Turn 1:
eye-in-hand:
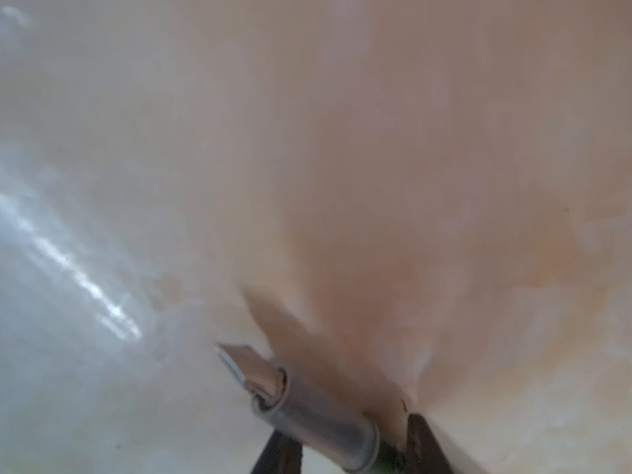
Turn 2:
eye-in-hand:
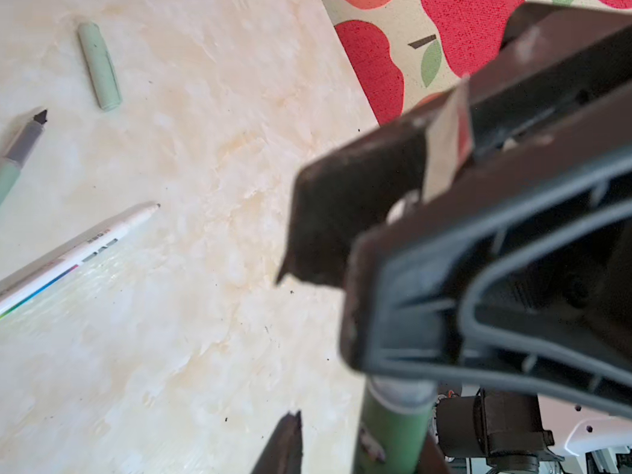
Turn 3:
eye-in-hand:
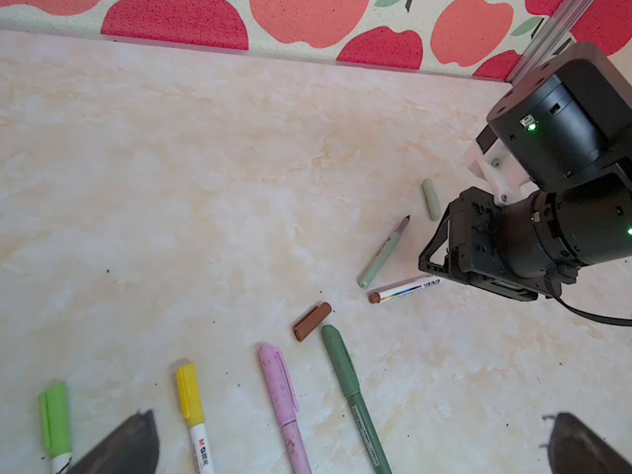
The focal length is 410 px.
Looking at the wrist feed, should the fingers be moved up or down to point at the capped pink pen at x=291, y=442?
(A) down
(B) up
(A)
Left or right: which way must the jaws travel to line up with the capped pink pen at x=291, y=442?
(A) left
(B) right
(A)
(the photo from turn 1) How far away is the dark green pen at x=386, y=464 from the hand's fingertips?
1.1cm
